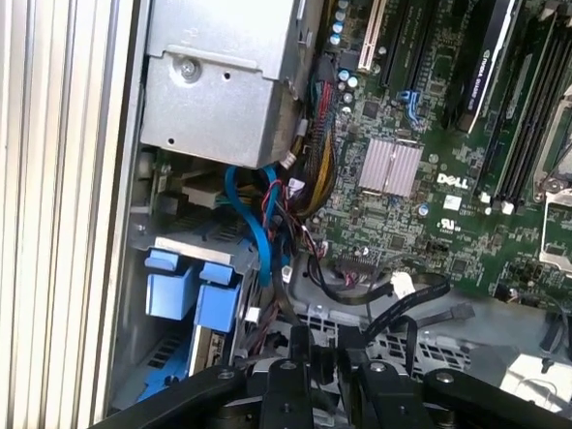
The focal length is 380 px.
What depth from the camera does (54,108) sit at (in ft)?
0.615

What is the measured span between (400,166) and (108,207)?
220mm

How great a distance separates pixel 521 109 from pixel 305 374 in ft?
0.888

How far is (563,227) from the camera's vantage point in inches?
12.42

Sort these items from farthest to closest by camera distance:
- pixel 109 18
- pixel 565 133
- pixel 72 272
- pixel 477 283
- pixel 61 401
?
pixel 477 283 → pixel 565 133 → pixel 61 401 → pixel 72 272 → pixel 109 18

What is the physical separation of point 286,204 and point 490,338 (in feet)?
0.792

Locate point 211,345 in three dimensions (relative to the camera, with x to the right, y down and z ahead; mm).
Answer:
(-45, 79, 230)

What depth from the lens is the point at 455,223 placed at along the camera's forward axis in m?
0.325

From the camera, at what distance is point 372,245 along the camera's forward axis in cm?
33.7

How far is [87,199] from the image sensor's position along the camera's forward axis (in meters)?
0.196

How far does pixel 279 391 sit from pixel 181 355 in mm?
225

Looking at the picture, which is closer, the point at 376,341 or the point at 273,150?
the point at 273,150

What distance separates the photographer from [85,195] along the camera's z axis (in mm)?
196

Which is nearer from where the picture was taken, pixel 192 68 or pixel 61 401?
pixel 192 68

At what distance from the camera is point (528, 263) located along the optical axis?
325 millimetres

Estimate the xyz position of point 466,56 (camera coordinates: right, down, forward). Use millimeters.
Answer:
(127, -112, 269)

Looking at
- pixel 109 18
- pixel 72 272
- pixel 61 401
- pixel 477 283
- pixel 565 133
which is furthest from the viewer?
pixel 477 283

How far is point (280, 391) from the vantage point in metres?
0.096

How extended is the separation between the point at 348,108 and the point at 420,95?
0.058 m

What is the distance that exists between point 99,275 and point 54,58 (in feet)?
0.362

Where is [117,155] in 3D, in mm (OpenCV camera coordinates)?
(-85, -30, 193)

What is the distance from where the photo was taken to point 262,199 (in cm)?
27.2

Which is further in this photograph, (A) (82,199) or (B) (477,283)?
(B) (477,283)
